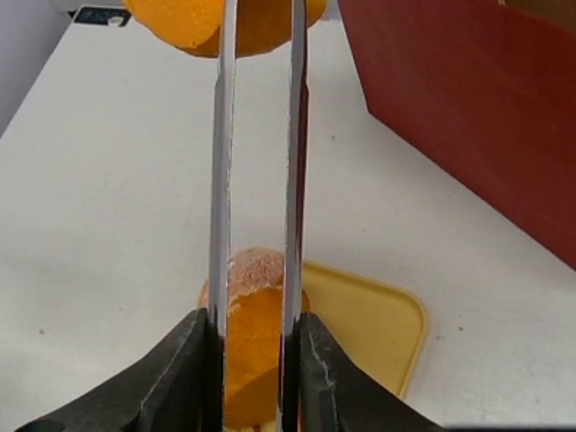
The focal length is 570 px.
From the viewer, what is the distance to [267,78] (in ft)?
2.430

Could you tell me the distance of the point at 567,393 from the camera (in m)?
0.470

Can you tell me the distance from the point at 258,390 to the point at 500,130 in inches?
11.20

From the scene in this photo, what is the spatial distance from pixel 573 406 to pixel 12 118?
0.872 metres

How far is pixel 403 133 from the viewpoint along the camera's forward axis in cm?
62.6

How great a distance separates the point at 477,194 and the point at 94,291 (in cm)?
44.2

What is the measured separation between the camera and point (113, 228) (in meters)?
0.703

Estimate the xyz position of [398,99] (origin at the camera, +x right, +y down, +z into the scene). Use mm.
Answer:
(108, -113, 570)

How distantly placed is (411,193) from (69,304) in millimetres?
416

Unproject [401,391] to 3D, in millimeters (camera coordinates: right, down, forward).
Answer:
(102, 157, 502)

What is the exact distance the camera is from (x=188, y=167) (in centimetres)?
71.2

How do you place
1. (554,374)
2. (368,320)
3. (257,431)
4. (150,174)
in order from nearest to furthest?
(554,374) → (257,431) → (368,320) → (150,174)

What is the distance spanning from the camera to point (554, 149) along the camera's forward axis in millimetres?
415

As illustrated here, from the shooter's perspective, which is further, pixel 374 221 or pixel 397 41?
pixel 374 221

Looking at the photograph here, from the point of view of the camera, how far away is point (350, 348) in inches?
21.29

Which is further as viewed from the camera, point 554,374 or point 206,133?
point 206,133

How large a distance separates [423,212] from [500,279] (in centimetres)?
10.3

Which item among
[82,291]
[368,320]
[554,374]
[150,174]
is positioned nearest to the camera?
[554,374]

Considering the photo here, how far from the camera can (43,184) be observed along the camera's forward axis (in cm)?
77.8

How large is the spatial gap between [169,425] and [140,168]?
677 millimetres

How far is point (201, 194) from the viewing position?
68.5cm

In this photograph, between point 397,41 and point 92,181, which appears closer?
point 397,41

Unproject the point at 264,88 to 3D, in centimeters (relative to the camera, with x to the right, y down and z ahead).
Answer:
(-3.0, -16.0, 73.4)
